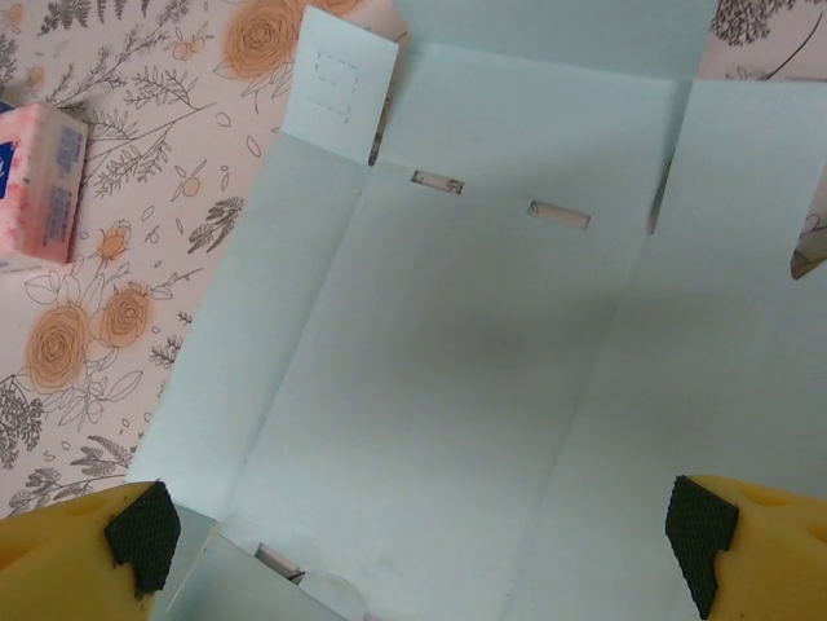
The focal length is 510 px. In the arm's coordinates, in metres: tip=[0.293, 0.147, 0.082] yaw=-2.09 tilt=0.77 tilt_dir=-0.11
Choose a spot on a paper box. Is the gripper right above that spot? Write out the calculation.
Paper box: at (491, 364)
Where the gripper would land: (500, 477)
Error right in the image: about -0.001 m
Error up in the image: about 0.035 m
Image right, in the arm's axes = (cos(yaw), sin(yaw)) = (cos(-2.09), sin(-2.09)) = (-0.496, -0.868)
Image up, in the arm's axes = (-sin(yaw), cos(yaw)) = (0.868, -0.496)
Move = error right * image right + error up * image up = -0.001 * (-0.496, -0.868) + 0.035 * (0.868, -0.496) = (0.031, -0.016) m
Goal = tip + move = (0.293, 0.147) + (0.031, -0.016) = (0.324, 0.131) m
Length of the move = sqrt(0.031^2 + (-0.016)^2) = 0.035 m
Lined up (within 0.02 m)? 0.035 >= 0.02, so no
